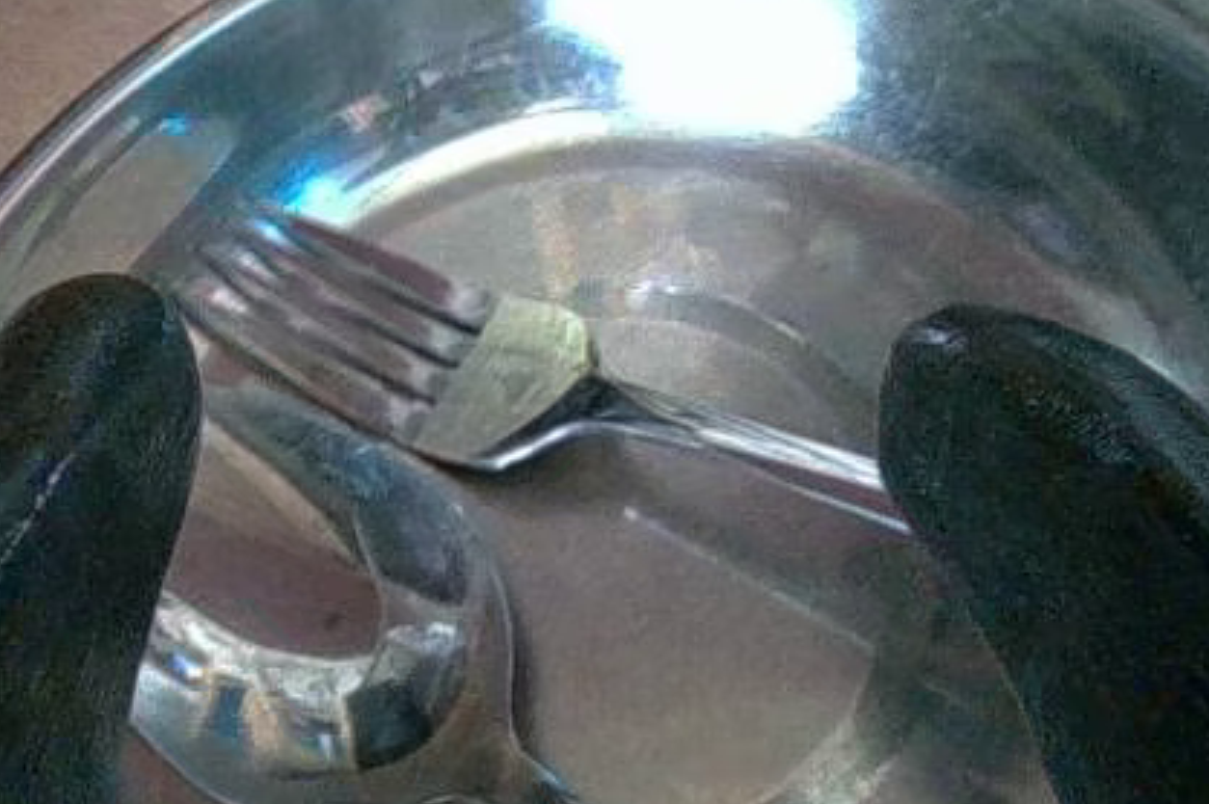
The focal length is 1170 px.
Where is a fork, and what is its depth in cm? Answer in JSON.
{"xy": [475, 377], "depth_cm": 15.2}
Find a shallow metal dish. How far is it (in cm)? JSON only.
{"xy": [759, 117], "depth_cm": 16.4}
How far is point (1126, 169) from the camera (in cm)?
13.8
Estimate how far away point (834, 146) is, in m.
0.160
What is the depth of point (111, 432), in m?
0.081
